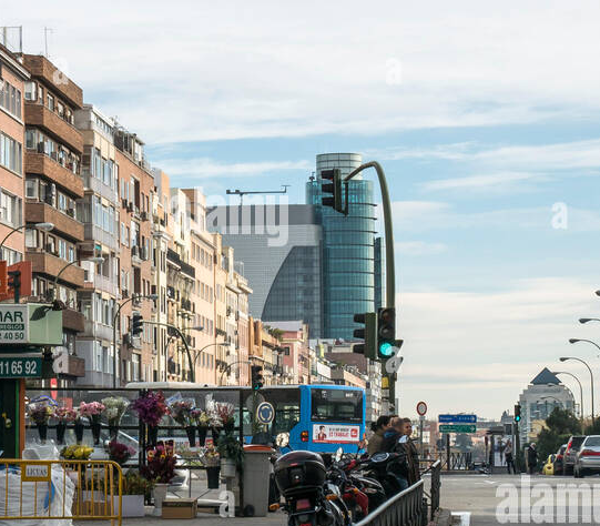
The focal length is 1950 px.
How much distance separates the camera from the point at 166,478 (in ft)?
121

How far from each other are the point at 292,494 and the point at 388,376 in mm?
17047

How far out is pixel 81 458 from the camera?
32.7 metres

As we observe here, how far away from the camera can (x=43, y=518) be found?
29.2 meters

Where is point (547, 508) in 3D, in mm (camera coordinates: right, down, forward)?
(5311, 5281, 42052)

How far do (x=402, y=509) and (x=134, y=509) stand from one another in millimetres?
15981

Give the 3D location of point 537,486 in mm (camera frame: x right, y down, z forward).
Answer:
(7190, 6778, 59317)

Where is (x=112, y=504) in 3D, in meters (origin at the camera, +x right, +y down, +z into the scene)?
(-3.28, 4.22, 33.95)

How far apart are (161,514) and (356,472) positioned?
14.3 m

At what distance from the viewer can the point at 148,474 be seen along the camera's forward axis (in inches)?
1457

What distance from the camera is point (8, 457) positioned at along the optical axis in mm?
32551

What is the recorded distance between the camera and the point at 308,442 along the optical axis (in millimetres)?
63287

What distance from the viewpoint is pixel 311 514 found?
1828 centimetres

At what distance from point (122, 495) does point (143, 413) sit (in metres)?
5.67

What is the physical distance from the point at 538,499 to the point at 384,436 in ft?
77.7

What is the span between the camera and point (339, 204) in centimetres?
3443

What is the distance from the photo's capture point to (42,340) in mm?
31645

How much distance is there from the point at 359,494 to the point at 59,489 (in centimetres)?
1128
